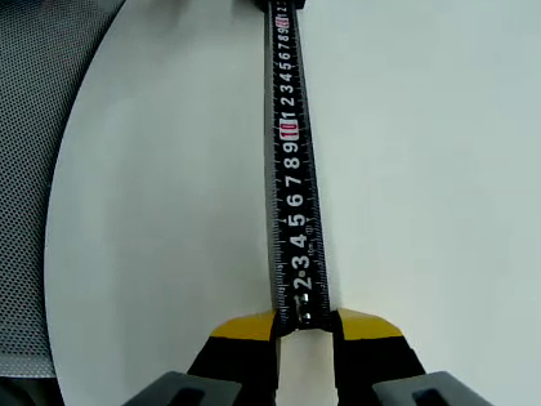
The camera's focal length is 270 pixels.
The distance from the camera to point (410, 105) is 15.5 centimetres.
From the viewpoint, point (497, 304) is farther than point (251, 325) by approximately 2.0 centimetres.
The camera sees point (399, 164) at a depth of 14.6 centimetres.
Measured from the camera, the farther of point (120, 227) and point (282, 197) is point (120, 227).
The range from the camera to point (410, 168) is 14.4 centimetres.
